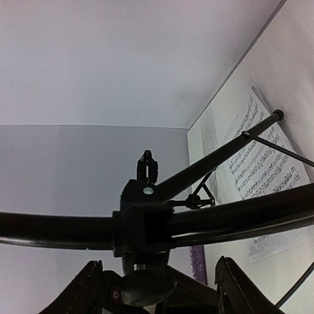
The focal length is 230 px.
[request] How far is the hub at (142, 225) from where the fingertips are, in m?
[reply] about 0.024m
